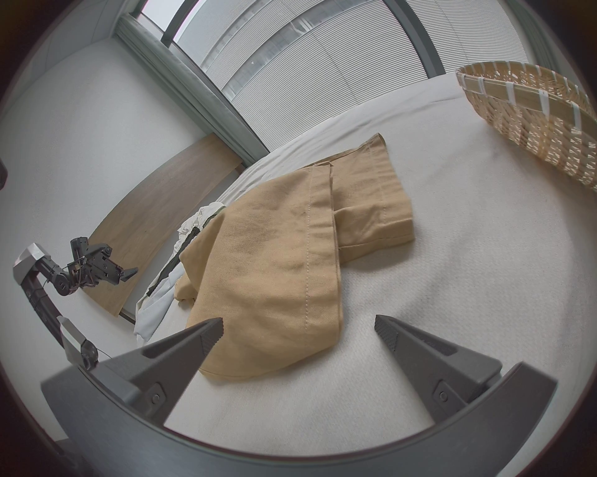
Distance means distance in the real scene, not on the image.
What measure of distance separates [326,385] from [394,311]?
5.9 cm

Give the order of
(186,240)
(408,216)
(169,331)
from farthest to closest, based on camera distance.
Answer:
(186,240)
(169,331)
(408,216)

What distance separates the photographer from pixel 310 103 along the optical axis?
0.933 meters

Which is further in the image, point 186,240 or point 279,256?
point 186,240

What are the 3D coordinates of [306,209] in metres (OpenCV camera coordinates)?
(0.008, -0.025, 0.136)

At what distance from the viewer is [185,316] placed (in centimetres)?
25.6

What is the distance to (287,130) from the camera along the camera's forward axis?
1.145 m

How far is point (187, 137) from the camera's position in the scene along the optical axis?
1.033 meters

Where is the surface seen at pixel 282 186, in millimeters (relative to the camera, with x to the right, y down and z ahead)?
(-15, -53, 156)

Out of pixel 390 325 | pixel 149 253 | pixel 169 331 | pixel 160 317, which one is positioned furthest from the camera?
pixel 149 253

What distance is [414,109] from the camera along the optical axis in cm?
25.1

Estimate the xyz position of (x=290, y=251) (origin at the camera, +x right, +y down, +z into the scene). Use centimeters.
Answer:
(-0.5, 0.9, 11.6)

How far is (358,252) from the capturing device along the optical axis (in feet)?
0.390

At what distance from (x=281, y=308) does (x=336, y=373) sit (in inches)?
2.04

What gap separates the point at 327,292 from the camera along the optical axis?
0.095 meters

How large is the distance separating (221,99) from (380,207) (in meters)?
1.564

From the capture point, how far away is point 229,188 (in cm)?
110.2

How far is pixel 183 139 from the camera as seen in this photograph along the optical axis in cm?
100.9

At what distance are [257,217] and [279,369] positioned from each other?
0.122m

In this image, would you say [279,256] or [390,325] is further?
[279,256]

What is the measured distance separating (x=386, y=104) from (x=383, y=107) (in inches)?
1.92

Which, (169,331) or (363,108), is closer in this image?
(169,331)

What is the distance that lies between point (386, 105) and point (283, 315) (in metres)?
0.641
